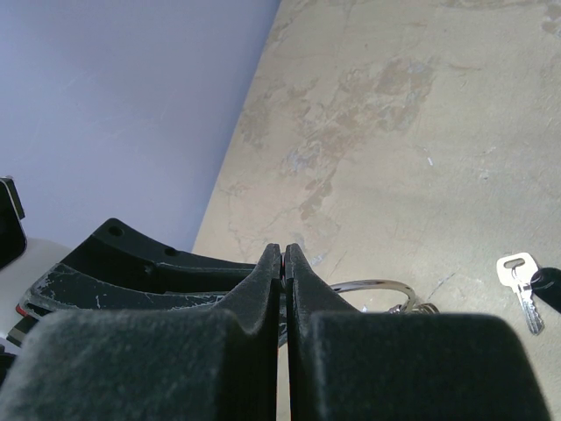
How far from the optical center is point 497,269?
0.814 ft

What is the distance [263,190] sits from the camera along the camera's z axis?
0.52 metres

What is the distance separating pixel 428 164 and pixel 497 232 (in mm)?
89

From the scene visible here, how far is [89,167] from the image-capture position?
564 millimetres

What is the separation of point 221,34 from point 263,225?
39.3 centimetres

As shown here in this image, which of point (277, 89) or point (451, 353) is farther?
point (277, 89)

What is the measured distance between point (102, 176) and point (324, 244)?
41.2cm

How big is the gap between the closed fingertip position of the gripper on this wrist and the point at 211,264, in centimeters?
5.1

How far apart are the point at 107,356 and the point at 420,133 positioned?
345 mm

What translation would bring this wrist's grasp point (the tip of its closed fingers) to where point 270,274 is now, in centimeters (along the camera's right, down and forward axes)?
(-0.4, 0.2, -4.3)

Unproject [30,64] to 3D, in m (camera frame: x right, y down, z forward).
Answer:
(-0.374, -0.220, 0.497)

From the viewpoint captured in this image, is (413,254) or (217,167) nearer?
(413,254)

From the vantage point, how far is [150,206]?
2.067 feet

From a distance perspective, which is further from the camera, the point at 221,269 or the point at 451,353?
the point at 221,269

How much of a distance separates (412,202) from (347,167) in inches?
3.88

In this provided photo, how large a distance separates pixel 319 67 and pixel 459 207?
0.31 metres

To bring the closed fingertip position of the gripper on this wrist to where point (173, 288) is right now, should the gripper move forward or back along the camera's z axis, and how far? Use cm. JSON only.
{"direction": "forward", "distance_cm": 3.3}

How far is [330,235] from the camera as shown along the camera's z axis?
38.7 centimetres

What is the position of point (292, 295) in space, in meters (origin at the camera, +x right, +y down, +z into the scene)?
(0.002, 0.021, 0.091)

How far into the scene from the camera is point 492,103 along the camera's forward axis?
283 millimetres

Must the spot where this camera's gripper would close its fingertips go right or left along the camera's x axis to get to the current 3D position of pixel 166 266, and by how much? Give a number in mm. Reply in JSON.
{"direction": "left", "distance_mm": 61}

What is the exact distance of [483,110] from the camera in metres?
0.29

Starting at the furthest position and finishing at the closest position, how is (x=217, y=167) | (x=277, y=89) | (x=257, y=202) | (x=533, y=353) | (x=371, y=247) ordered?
(x=217, y=167)
(x=277, y=89)
(x=257, y=202)
(x=371, y=247)
(x=533, y=353)

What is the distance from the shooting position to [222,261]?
183 millimetres

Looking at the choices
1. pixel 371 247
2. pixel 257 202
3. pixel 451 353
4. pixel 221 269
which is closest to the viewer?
pixel 451 353

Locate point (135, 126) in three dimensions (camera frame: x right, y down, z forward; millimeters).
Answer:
(-260, -152, 590)

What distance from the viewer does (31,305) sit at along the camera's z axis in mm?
141
